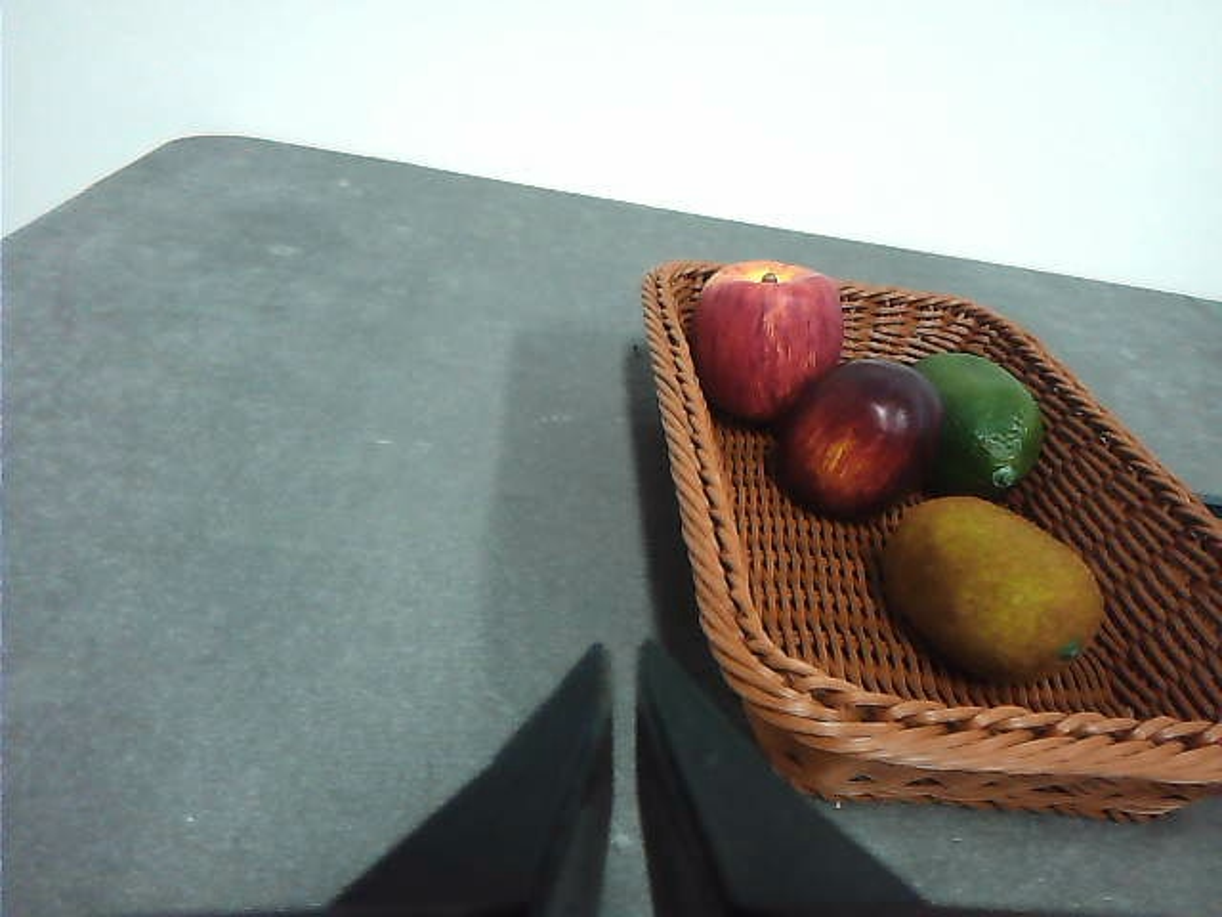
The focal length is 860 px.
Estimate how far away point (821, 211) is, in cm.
72.9
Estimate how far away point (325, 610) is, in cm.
27.7
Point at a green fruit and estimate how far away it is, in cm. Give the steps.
Pixel: (999, 593)
Edges: (945, 659), (1031, 524)
Apparent span = √((1031 − 945)² + (659 − 524)²) = 160 px
Actual span ≈ 5.2 cm
Depth = focal length × actual span / apparent span = 860 × 5.2 / 160 = 27.9 cm
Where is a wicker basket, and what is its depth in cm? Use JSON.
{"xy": [854, 715], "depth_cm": 20.2}
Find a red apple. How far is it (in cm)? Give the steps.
Pixel: (766, 323)
Edges: (767, 262), (767, 421)
Apparent span = 421 − 262 = 159 px
Actual span ≈ 7.2 cm
Depth = focal length × actual span / apparent span = 860 × 7.2 / 159 = 38.9 cm
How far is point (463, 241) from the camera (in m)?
0.571
